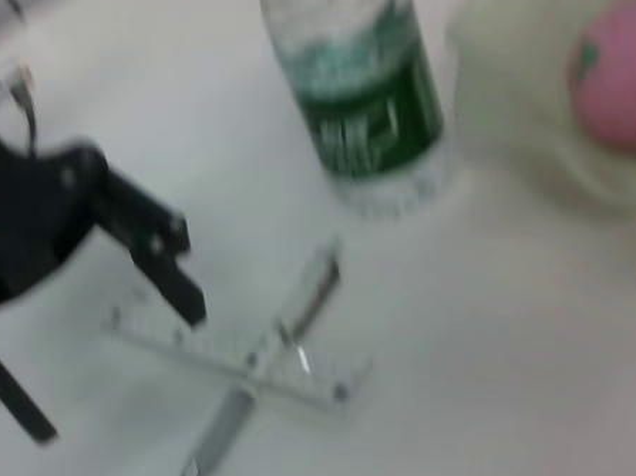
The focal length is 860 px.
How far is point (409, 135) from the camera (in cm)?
37.6
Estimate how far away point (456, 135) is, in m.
0.431
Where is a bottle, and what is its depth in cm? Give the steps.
Location: (350, 49)
Edge pixels: (301, 109), (430, 75)
Size in pixels = sqrt((430 - 301)^2 + (109 - 75)^2) = 133 px
Physical size ≈ 5.6 cm
Distance = focal length * physical size / size in pixels = 860 * 5.6 / 133 = 36.2 cm
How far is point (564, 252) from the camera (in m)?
0.362
